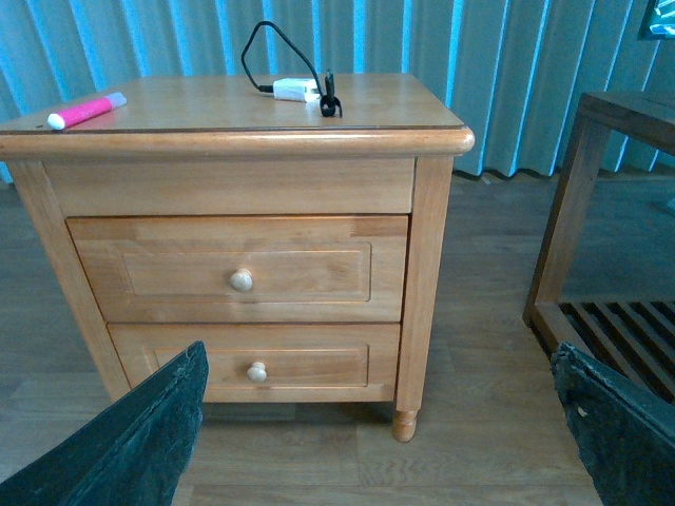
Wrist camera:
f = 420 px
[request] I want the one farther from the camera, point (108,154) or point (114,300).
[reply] Point (114,300) sits farther back.
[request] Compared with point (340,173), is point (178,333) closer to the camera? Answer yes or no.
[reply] No
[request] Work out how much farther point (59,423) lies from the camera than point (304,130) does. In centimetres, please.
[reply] 29.5 centimetres farther.
